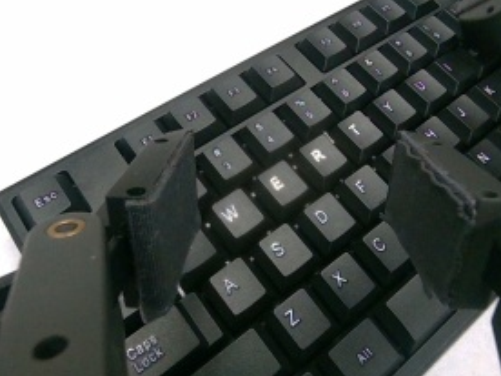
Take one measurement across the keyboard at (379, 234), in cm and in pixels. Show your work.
Physical span ≈ 13.1 cm
Opposite edges: (277, 44), (442, 351)
Span in pixels = √((442 − 277)² + (351 − 44)²) = 349 px
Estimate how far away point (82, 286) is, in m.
0.061
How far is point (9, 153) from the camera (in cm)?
15.4
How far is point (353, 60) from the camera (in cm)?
16.5
